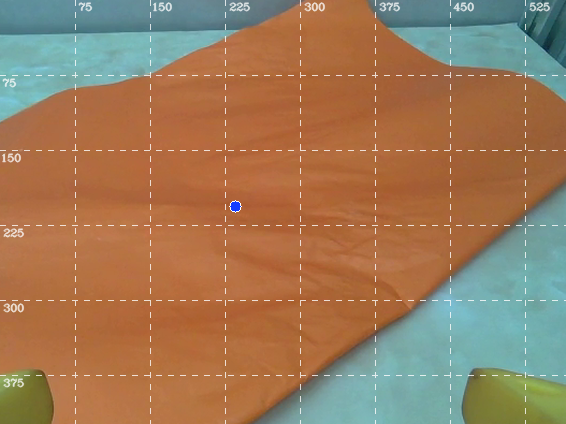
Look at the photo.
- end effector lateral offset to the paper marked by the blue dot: left: 1.2 centimeters
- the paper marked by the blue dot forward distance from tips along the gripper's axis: 16.1 centimeters
